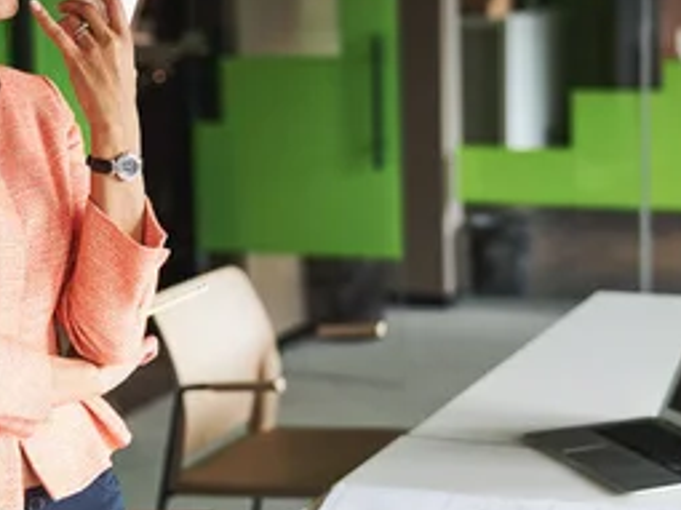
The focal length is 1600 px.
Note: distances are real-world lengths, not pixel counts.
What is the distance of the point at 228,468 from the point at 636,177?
2761 mm

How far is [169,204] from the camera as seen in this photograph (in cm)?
571

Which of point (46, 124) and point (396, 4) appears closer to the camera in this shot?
point (46, 124)

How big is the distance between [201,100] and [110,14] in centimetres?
407

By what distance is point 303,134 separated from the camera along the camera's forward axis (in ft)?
19.1

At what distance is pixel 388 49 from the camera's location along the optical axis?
5.93 m

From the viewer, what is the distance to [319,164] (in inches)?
231

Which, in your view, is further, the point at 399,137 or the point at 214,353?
the point at 399,137

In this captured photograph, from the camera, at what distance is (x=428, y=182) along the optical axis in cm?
599

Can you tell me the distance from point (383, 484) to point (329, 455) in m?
1.32

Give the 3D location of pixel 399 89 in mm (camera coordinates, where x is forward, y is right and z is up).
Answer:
(5959, 216, 613)

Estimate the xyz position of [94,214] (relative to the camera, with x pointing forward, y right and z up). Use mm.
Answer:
(1703, -264, 43)

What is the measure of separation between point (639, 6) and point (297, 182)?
1348mm

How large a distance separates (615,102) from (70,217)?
426 cm

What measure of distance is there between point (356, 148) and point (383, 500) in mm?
3842

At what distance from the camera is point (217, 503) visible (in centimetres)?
465

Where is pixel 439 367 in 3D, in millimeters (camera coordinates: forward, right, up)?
(5858, 356, -407)

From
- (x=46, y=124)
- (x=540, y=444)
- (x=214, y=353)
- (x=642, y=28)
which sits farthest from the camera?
(x=642, y=28)

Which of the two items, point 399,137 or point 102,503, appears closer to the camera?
point 102,503

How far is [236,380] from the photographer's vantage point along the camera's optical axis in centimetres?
355

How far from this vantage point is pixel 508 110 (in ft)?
19.5

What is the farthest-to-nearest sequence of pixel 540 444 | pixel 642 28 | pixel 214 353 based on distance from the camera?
pixel 642 28 > pixel 214 353 > pixel 540 444

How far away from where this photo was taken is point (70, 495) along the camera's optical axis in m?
1.70
